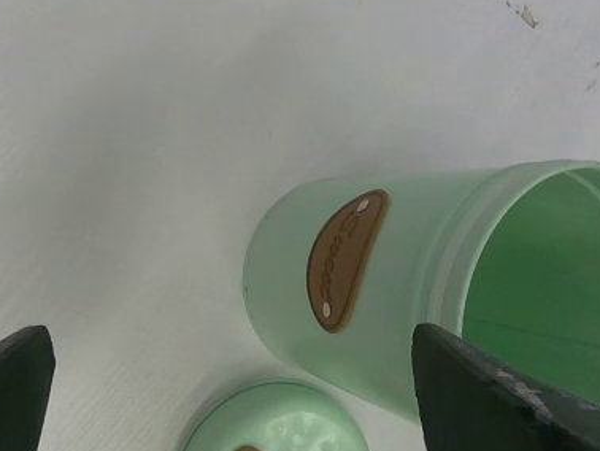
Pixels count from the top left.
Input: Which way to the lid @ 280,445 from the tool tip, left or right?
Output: Right!
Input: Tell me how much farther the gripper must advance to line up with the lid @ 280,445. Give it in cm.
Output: Roughly 4.2 cm.
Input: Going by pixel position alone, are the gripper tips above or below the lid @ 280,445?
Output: Above.
